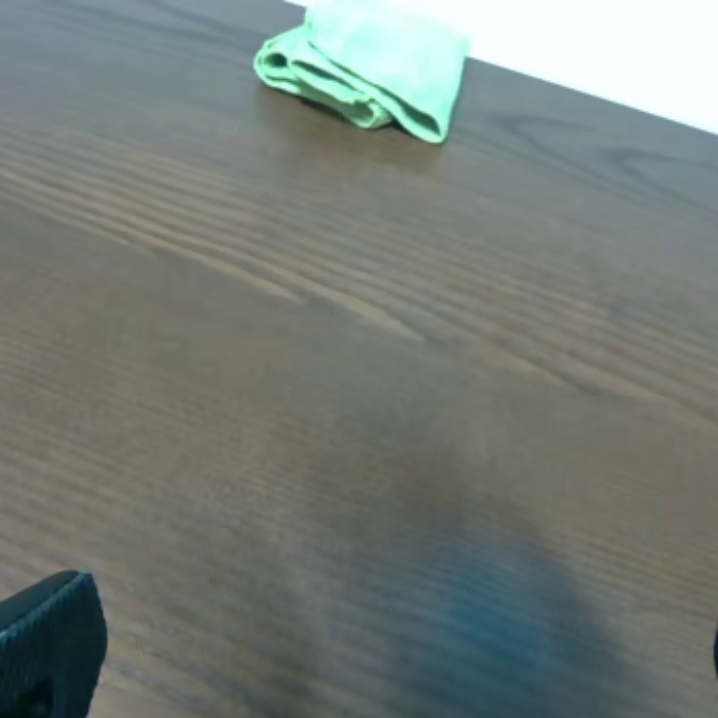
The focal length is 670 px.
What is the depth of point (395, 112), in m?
0.44
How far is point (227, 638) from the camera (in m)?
0.21
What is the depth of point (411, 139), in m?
0.45
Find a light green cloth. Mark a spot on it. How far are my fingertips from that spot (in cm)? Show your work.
Where the fingertips would meet: pixel (398, 610), depth ≈ 9.5 cm
Light green cloth: pixel (370, 60), depth ≈ 43.5 cm
Ahead = object depth - fingertip depth = 43.5 - 9.5 = 34.0 cm
Right of the fingertips ≈ -2.2 cm
Down from the fingertips ≈ -23.7 cm
Total distance = √(ahead² + right² + down²) = √(34.0² + (-2.2)² + (-23.7)²) = 41.5 cm
